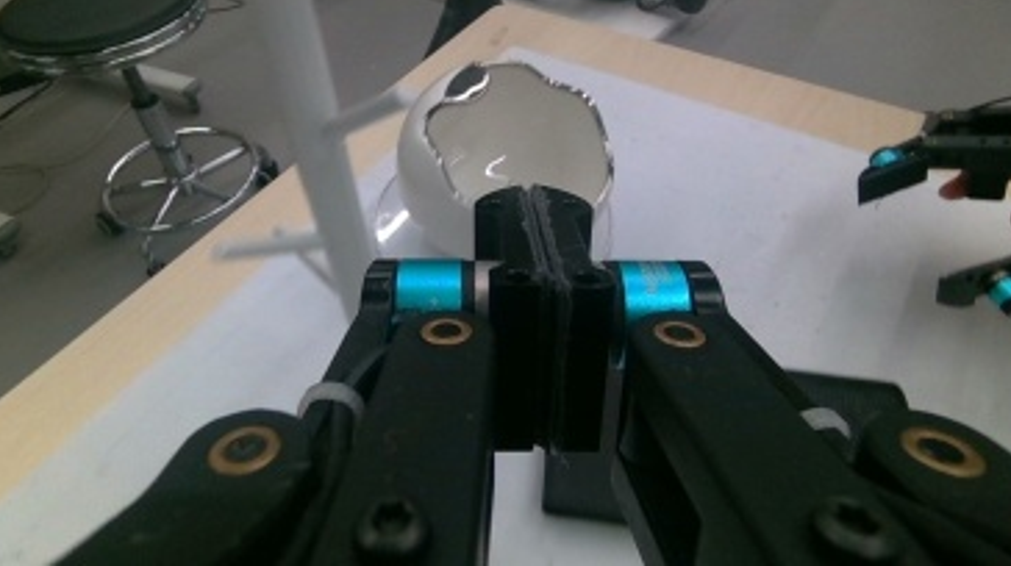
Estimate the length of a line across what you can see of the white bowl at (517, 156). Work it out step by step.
Real size ≈ 14.1 cm
Opposite edges: (393, 190), (594, 111)
Size in the image = √((594 - 393)² + (190 - 111)²) = 216 px
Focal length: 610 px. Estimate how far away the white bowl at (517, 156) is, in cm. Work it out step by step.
Distance = focal length · real size / size in the image = 610 · 14.1 / 216 = 39.8 cm
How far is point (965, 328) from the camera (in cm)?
36.9
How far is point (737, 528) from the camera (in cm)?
4.9
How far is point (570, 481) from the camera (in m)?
0.292
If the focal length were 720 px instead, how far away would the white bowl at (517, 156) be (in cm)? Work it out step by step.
Distance = focal length · real size / size in the image = 720 · 14.1 / 216 = 47.0 cm
